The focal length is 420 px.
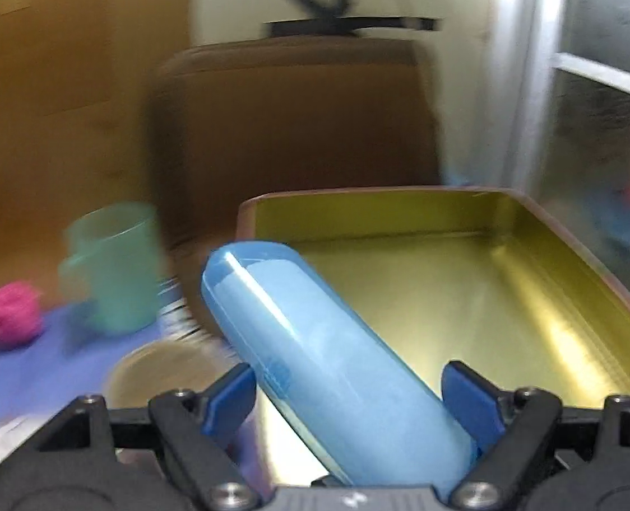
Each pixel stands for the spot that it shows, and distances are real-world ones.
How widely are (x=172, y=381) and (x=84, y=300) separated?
0.232m

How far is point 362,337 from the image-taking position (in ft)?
0.441

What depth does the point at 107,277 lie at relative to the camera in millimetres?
350

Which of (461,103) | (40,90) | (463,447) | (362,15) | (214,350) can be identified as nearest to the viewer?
(463,447)

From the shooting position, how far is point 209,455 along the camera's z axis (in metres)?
0.069

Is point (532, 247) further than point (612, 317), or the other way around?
point (532, 247)

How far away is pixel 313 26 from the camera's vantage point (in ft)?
1.398

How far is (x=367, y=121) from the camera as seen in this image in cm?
48.4

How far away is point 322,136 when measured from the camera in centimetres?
47.2

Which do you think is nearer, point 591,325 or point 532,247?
point 591,325

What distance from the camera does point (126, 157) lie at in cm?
42.6

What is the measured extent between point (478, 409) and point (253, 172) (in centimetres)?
40.0

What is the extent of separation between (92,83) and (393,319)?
393 millimetres

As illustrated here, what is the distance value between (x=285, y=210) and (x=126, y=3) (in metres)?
0.289

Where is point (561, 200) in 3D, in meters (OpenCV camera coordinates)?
(0.364, -0.085, 0.530)

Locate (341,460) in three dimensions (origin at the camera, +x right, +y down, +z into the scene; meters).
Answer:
(0.007, 0.061, 0.112)

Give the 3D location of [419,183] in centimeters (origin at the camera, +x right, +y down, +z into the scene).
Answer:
(14.5, -10.1, 55.9)

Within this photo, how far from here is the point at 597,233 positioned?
481mm

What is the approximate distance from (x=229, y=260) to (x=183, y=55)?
0.345 m

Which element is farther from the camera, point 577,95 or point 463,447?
point 577,95

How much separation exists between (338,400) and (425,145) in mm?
479

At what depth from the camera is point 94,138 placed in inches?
15.72

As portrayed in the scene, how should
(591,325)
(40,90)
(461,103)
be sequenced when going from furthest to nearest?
(461,103) → (40,90) → (591,325)
